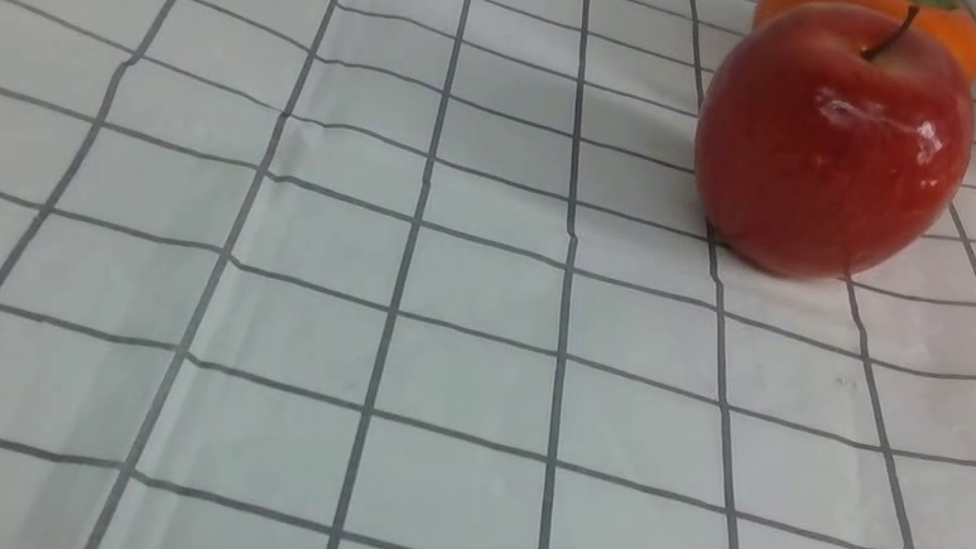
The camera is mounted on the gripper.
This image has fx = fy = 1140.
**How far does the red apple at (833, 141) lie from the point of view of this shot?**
About 32.0 centimeters

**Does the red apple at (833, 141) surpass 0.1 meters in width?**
No

